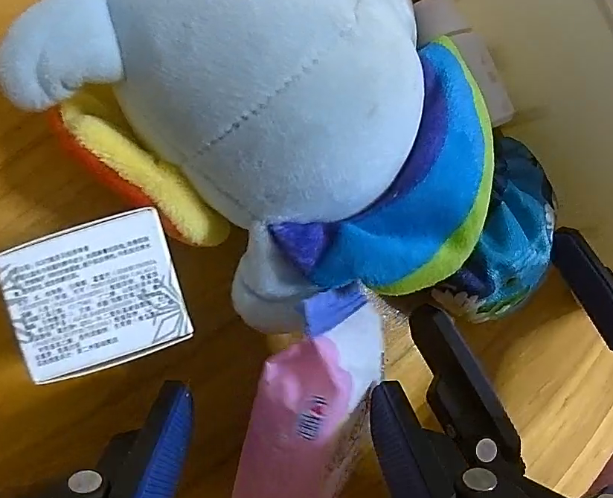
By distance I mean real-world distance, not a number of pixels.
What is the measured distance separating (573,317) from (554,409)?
0.166ft

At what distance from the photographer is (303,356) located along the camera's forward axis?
109mm

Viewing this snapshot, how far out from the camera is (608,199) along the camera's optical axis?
16.1 cm

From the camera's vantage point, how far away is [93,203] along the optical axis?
0.127 meters

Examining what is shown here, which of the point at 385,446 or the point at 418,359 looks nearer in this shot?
the point at 385,446

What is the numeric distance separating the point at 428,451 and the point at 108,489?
64 mm

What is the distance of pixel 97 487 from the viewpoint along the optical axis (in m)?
0.070

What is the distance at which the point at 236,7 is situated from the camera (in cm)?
8.7

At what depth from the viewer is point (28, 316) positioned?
0.087 metres

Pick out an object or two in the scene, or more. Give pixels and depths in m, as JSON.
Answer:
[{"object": "small white box", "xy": [95, 292], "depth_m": 0.094}, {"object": "pink tissue pack", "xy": [303, 464], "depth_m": 0.105}]

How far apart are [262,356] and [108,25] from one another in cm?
11.0

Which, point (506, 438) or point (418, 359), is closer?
point (506, 438)

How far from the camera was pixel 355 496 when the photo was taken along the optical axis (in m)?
0.162

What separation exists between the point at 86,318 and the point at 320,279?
2.23 inches

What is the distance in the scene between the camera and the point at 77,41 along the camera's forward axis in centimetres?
8.6

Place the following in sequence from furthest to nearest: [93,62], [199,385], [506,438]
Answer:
[199,385] → [506,438] → [93,62]

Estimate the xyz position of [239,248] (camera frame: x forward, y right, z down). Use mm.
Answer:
(145, -21, 0)

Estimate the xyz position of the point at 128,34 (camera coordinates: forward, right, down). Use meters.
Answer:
(0.089, -0.039, -0.049)
